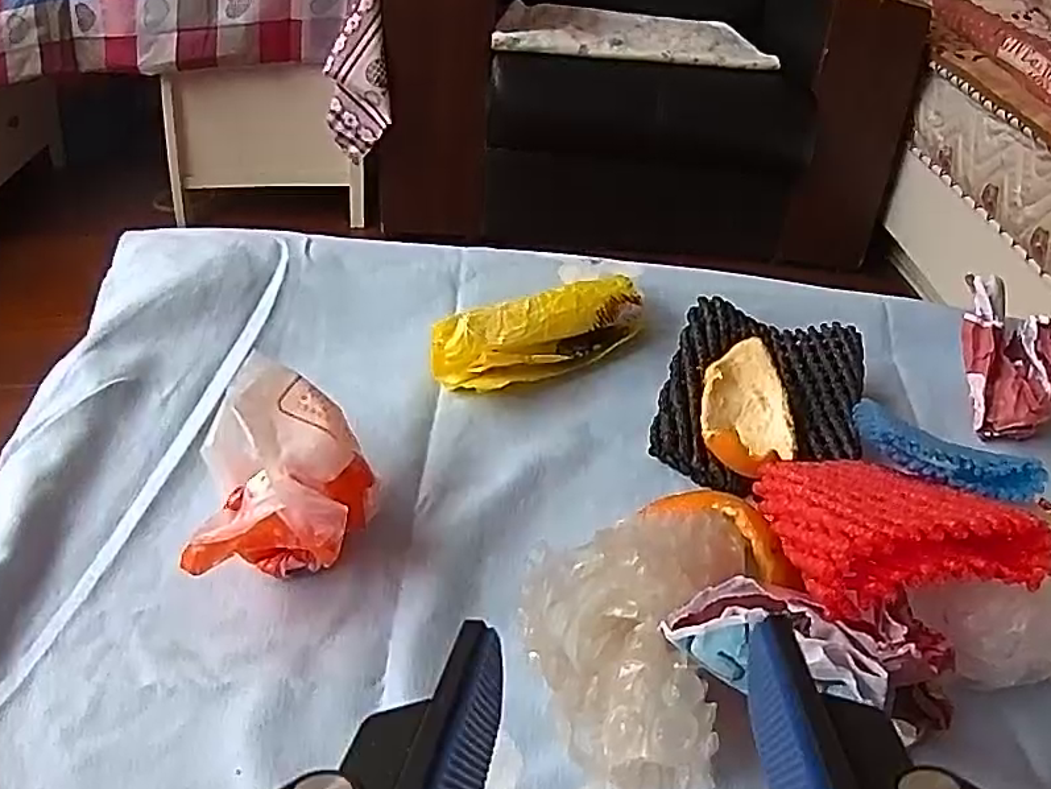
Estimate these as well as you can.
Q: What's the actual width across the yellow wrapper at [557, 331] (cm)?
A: 3.3 cm
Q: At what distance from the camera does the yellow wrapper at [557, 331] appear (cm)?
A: 32.7 cm
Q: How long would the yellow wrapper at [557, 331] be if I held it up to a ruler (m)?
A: 0.092 m
